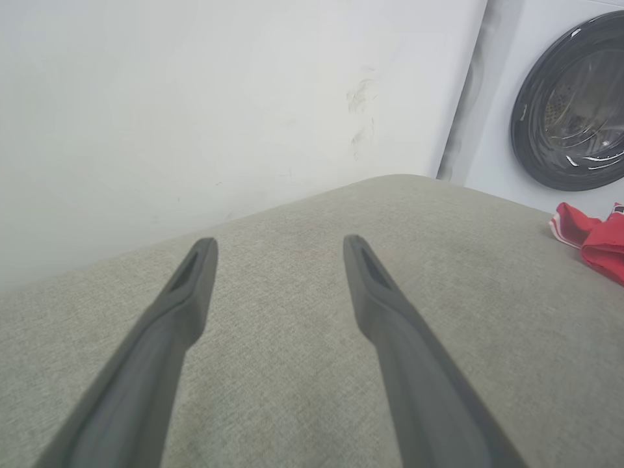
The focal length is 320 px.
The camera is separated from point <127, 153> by 0.405 meters.
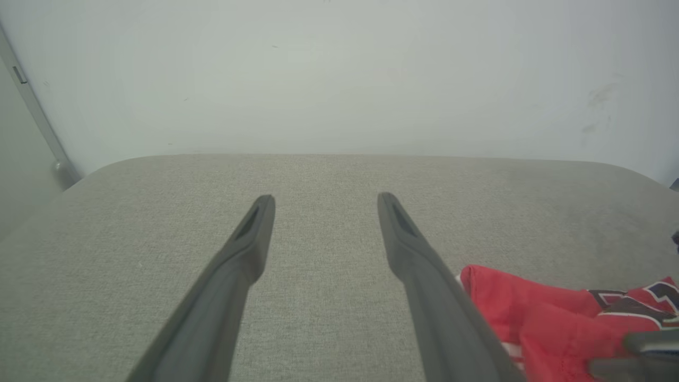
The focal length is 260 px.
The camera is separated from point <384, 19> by 0.531 meters.
